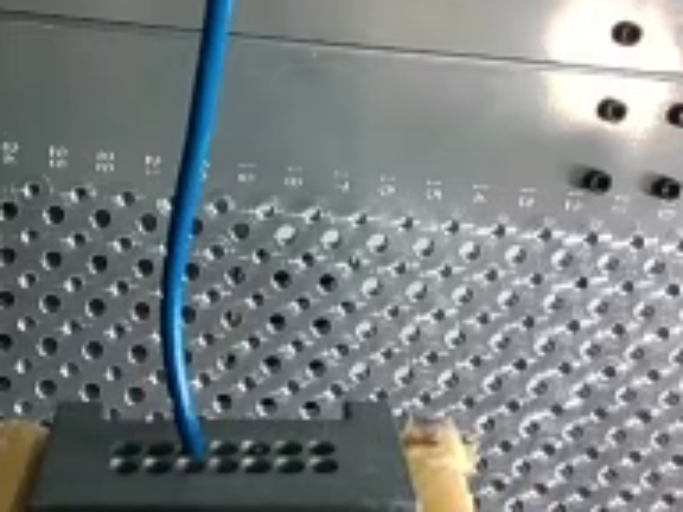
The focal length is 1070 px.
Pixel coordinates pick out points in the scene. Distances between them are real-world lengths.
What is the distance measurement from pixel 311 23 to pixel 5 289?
0.17 metres

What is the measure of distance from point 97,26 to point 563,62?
7.51 inches

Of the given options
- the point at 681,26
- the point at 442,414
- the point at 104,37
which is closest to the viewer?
the point at 104,37

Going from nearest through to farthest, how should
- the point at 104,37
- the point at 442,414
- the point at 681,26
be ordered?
the point at 104,37 → the point at 681,26 → the point at 442,414

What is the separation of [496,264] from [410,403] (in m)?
0.07

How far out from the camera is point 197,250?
45.9cm

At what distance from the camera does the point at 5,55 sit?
428mm

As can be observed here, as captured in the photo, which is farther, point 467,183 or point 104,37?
point 467,183

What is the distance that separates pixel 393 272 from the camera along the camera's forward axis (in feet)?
1.55

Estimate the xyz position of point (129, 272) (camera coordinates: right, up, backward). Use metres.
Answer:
(-0.092, -0.007, -0.458)

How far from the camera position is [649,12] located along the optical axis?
456 millimetres

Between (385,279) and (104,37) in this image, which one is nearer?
(104,37)

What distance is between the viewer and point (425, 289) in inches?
18.75

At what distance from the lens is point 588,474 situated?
0.51 metres

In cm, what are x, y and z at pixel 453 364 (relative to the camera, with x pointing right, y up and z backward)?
(5.0, -4.9, -48.7)

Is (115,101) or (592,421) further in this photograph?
(592,421)

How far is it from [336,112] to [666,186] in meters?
0.14

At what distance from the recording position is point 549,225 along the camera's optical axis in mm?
475

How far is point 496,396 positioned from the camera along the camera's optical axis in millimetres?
494

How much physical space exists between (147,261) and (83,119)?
2.66 inches

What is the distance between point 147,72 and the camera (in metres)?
0.44

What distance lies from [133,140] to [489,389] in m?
0.19

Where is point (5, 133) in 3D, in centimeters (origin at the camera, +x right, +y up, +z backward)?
(-13.9, 5.1, -43.6)
